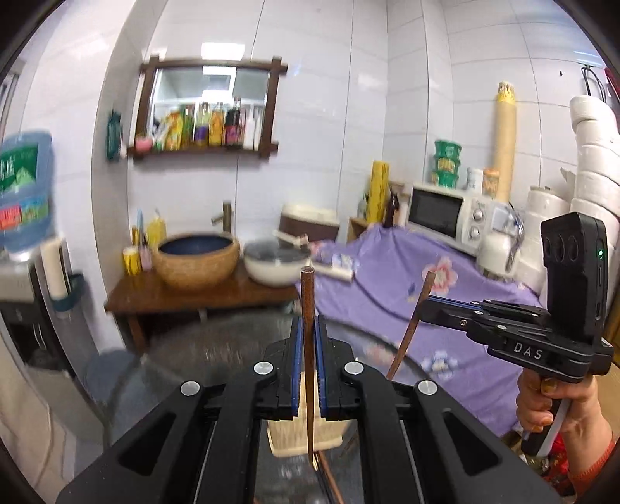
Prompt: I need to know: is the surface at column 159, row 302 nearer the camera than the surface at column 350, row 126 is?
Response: Yes

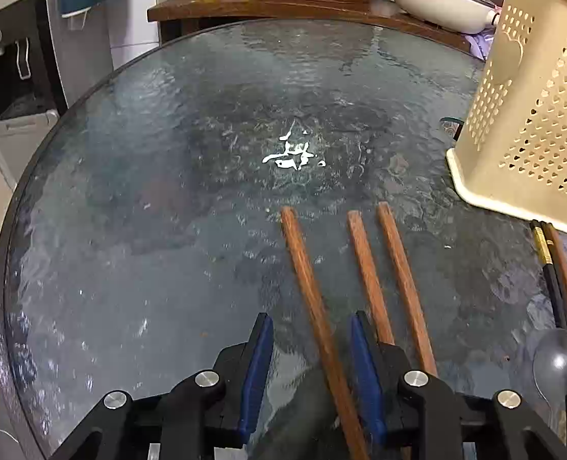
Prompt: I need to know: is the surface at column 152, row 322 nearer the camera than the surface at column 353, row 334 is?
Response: No

